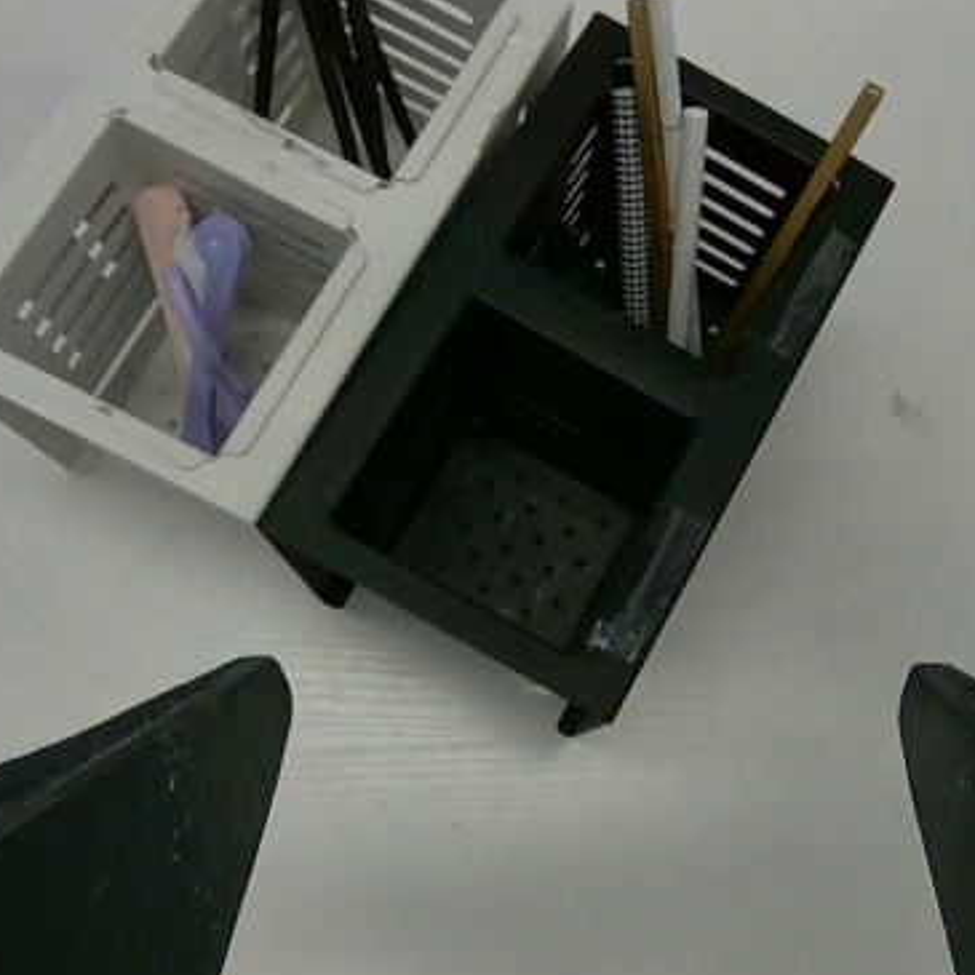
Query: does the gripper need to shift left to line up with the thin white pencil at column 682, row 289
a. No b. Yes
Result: a
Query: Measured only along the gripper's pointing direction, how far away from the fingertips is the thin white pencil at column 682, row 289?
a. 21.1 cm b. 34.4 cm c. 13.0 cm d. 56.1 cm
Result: a
